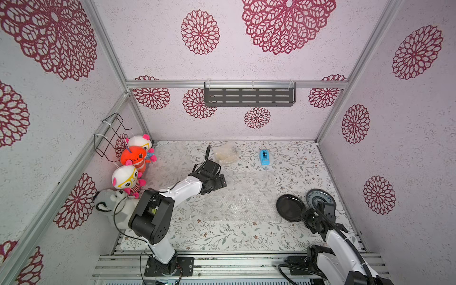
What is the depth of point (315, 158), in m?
1.15
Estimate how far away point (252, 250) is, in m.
0.80
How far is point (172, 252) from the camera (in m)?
0.65
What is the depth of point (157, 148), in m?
1.21
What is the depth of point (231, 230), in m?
0.86
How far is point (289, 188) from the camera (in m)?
1.01
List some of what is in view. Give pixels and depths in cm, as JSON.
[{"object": "cream plate with black flowers", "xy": [225, 152], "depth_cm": 111.7}, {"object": "blue tape dispenser", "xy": [264, 153], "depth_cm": 110.9}, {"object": "white plush with blue dots", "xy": [144, 140], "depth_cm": 95.8}, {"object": "red monster plush toy", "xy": [139, 162], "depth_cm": 92.9}]
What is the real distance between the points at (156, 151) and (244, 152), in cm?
58.5
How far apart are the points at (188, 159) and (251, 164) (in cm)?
40.3
